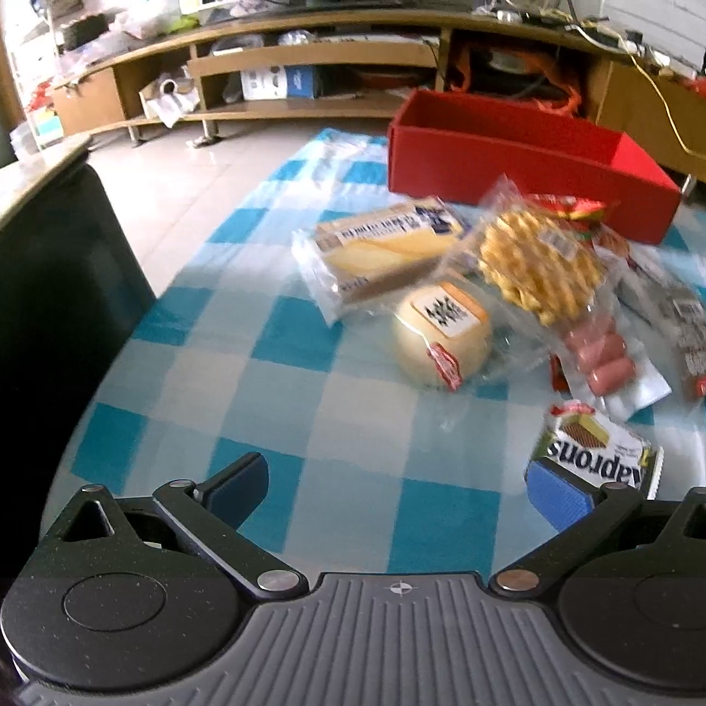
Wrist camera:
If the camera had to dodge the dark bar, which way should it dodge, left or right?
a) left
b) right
a
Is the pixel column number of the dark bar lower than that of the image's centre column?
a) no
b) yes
a
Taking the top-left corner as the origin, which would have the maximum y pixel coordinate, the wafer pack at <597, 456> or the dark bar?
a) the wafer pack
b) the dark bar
a
